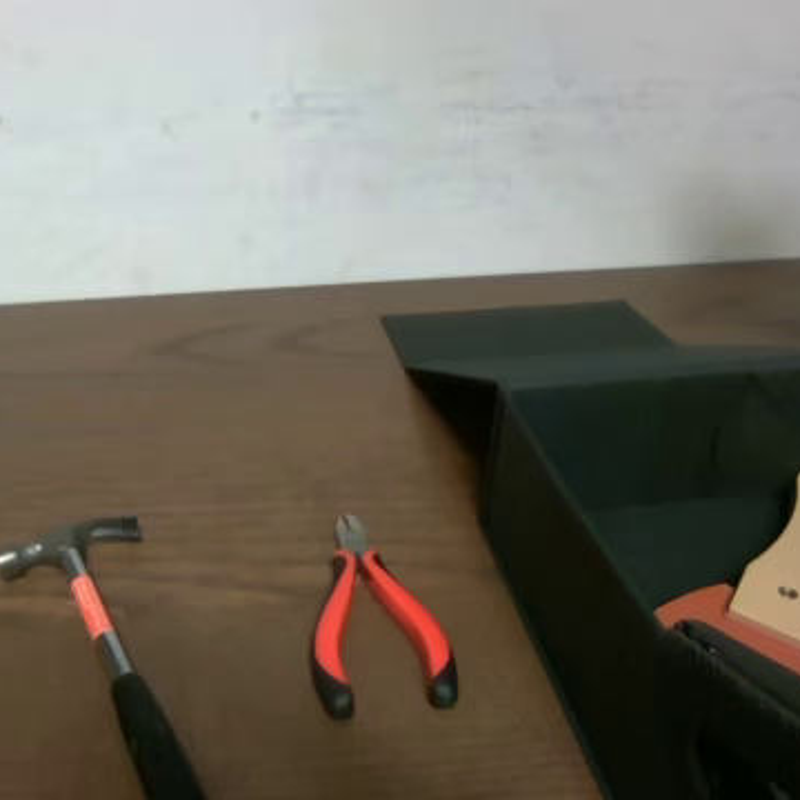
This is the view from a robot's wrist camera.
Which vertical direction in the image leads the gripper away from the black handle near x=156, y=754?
Up

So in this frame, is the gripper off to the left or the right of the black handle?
Right

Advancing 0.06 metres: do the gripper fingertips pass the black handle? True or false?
False

